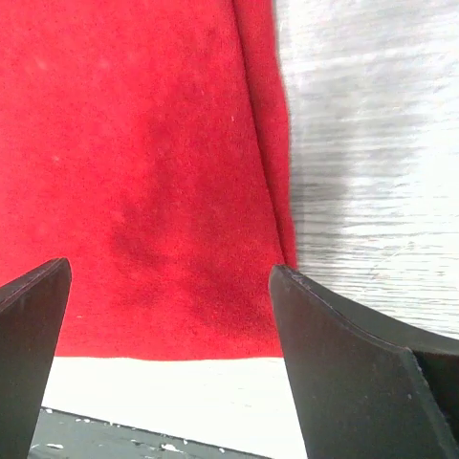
Compared with the fingertips, the red cloth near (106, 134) sits off to the side by 3 centimetres left.
Projected onto the approach axis, the distance from the fingertips to the red cloth comes to 7 centimetres.
